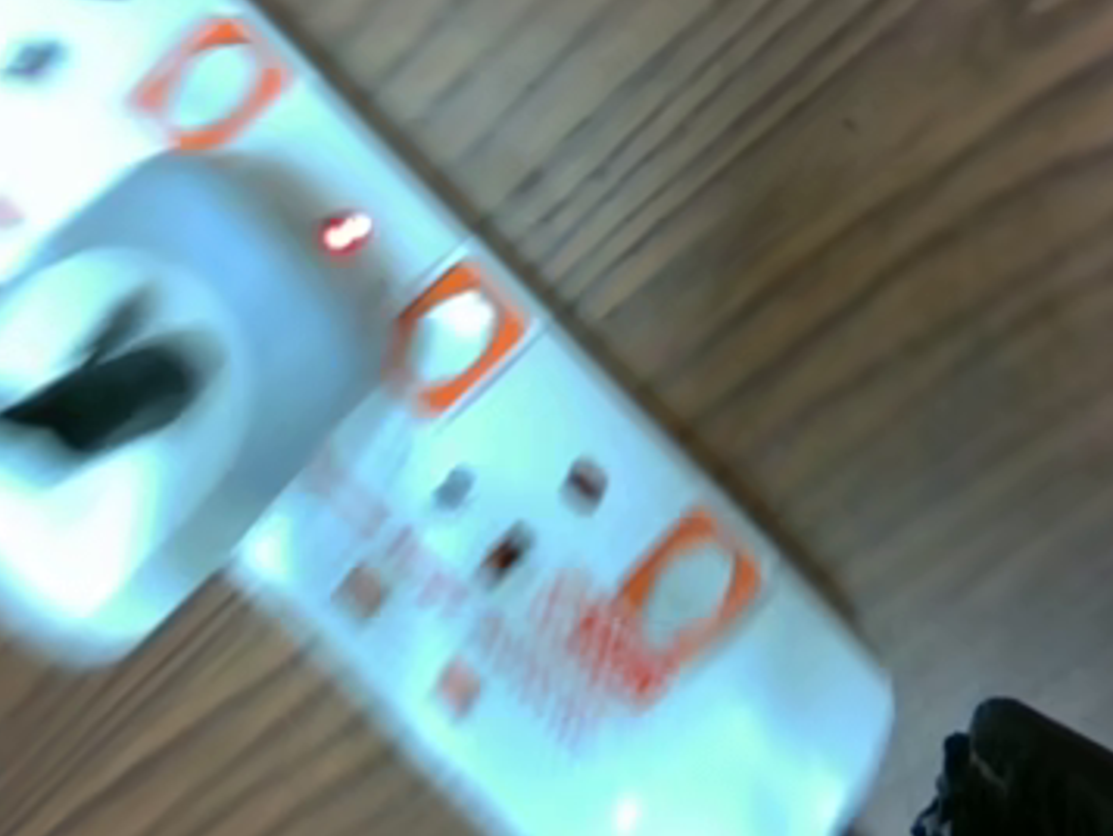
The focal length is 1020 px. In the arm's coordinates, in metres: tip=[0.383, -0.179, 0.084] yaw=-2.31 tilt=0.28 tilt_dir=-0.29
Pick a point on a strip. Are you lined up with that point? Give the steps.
Strip: pixel (556, 569)
Going straight down, the gripper lands at: (524, 525)
Error right in the picture: about 0.005 m
Error up in the picture: about -0.007 m
Picture right, in the arm's axes = (cos(yaw), sin(yaw)) = (cos(-2.31), sin(-2.31)) = (-0.674, -0.739)
Picture up, in the arm's axes = (-sin(yaw), cos(yaw)) = (0.739, -0.674)
Move = error right * picture right + error up * picture up = 0.005 * (-0.674, -0.739) + (-0.007) * (0.739, -0.674) = (-0.009, 0.001) m
Target = tip + move = (0.383, -0.179) + (-0.009, 0.001) = (0.374, -0.178) m
Length of the move = sqrt((-0.009)^2 + 0.001^2) = 0.009 m
Lined up (within 0.02 m)? 0.009 < 0.02, so yes
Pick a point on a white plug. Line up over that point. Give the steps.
White plug: pixel (91, 456)
Going straight down, the gripper lands at: (524, 525)
Error right in the picture: about -0.049 m
Error up in the picture: about 0.020 m
Picture right, in the arm's axes = (cos(yaw), sin(yaw)) = (cos(-2.31), sin(-2.31)) = (-0.674, -0.739)
Picture up, in the arm's axes = (-sin(yaw), cos(yaw)) = (0.739, -0.674)
Move = error right * picture right + error up * picture up = -0.049 * (-0.674, -0.739) + 0.020 * (0.739, -0.674) = (0.048, 0.023) m
Target = tip + move = (0.383, -0.179) + (0.048, 0.023) = (0.431, -0.156) m
Length of the move = sqrt(0.048^2 + 0.023^2) = 0.053 m
Lined up before the move (within 0.02 m)? 0.053 >= 0.02, so no
